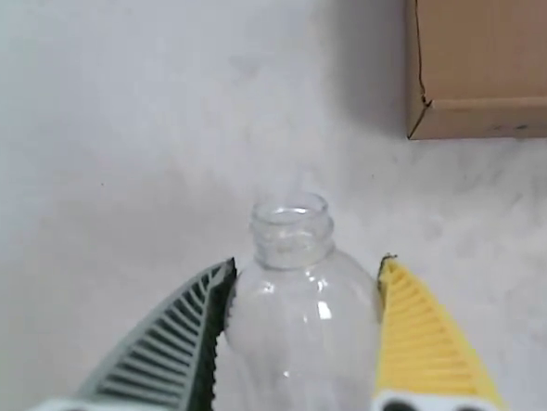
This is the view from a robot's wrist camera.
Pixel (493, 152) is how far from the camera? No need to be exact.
around 203 mm
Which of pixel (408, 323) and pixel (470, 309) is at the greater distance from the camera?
pixel (470, 309)
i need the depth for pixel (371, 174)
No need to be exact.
around 212 mm
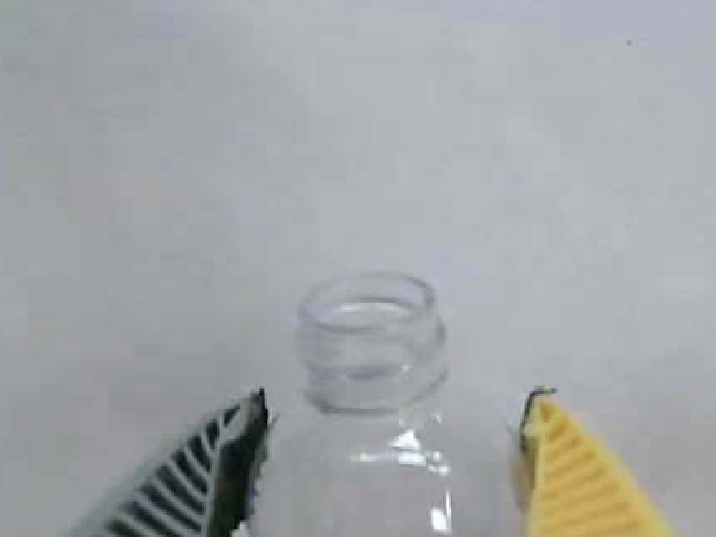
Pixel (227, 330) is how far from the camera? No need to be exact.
around 227 mm
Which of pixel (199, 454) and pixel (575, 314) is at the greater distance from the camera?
pixel (575, 314)
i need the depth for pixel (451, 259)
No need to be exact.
around 216 mm
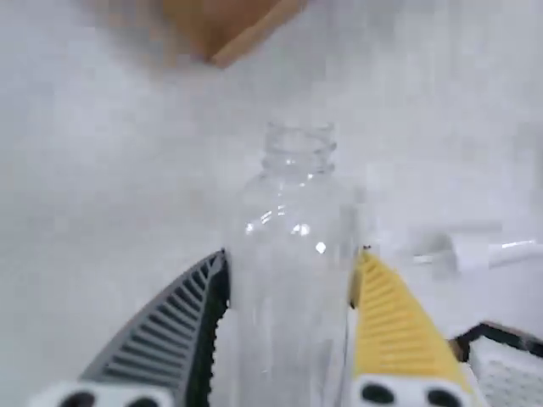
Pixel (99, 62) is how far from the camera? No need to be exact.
around 175 mm
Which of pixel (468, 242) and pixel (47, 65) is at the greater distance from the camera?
pixel (468, 242)
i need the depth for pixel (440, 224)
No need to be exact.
around 203 mm
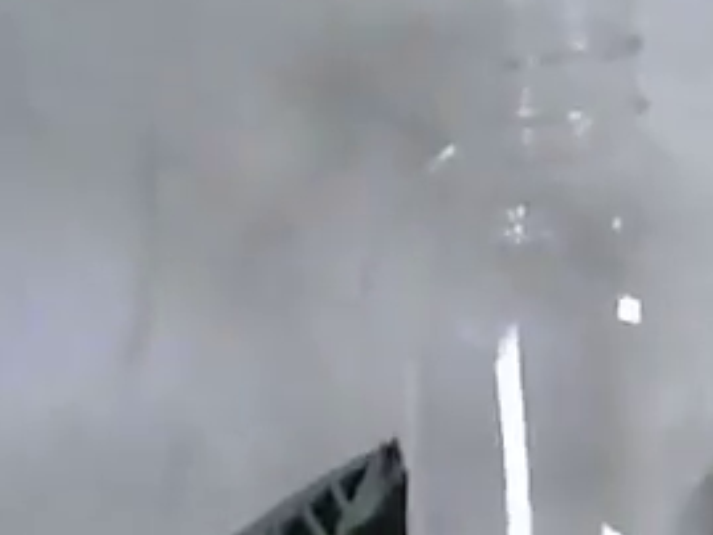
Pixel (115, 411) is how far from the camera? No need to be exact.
around 161 mm
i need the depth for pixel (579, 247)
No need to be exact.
around 149 mm
